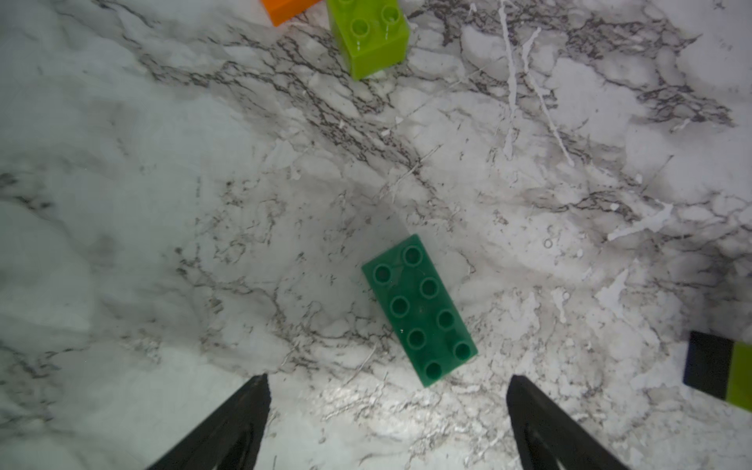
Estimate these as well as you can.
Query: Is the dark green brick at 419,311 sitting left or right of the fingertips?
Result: right
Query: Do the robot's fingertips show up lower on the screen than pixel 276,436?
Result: no
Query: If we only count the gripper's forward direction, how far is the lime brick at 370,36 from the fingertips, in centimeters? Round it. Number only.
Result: 9
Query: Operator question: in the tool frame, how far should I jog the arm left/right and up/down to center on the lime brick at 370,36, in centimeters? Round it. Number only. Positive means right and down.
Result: -1, -11
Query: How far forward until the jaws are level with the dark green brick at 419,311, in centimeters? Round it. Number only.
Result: 4
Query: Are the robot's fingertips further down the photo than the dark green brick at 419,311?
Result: yes
